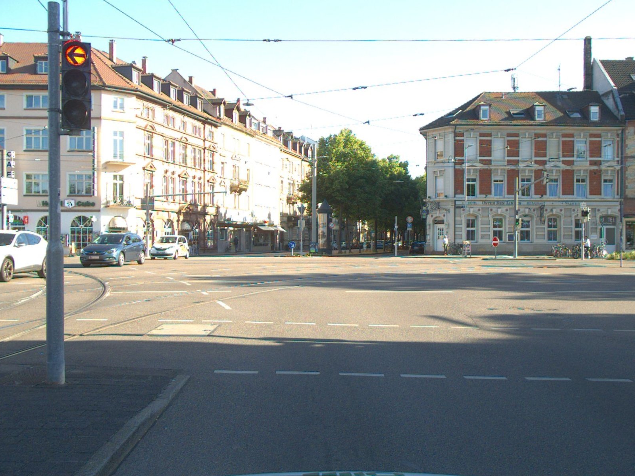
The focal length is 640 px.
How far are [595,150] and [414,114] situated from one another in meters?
41.7

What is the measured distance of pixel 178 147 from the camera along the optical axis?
67.4 meters

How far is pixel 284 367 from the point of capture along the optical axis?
24.1ft

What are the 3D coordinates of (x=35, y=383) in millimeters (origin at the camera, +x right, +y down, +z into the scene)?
(-2723, 1339, 6214)

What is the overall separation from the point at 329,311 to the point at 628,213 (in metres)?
53.8

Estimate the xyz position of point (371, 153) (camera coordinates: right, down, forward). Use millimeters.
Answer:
(5998, -8876, 70751)

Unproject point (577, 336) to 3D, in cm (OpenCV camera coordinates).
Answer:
(403, 146, 993)

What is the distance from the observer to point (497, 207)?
5781cm

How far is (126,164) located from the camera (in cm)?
5771

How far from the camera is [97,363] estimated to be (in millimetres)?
7200

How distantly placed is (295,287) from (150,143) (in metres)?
48.2

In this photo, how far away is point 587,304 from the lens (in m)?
14.3

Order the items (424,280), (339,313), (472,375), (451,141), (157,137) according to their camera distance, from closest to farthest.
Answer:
1. (472,375)
2. (339,313)
3. (424,280)
4. (451,141)
5. (157,137)

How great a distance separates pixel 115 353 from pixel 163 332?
166 centimetres

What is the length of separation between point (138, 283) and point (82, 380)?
516 inches

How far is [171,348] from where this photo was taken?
818 centimetres

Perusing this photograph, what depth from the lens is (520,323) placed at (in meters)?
11.4

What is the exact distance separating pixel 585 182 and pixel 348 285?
4665cm

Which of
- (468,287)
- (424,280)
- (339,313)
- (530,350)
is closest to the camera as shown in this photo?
(530,350)

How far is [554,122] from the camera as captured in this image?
5757cm

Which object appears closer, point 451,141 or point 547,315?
point 547,315

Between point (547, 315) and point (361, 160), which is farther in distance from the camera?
point (361, 160)

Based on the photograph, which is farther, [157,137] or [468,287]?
[157,137]
